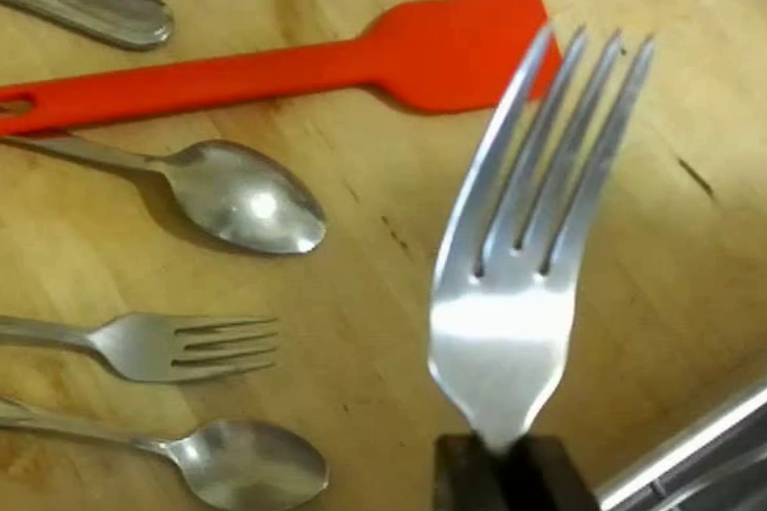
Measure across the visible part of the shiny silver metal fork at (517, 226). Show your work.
Real size ≈ 2.3 cm
Edge pixels: (452, 208), (584, 246)
Size in pixels = √((584 - 452)² + (246 - 208)²) = 137 px
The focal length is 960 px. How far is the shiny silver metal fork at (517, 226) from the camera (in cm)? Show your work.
Distance from the camera = focal length · real size / size in pixels = 960 · 2.3 / 137 = 16.1 cm
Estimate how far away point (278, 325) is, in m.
0.374
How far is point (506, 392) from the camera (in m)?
0.167
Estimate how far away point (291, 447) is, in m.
0.343
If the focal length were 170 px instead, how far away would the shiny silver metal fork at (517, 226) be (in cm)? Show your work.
Distance from the camera = focal length · real size / size in pixels = 170 · 2.3 / 137 = 2.9 cm
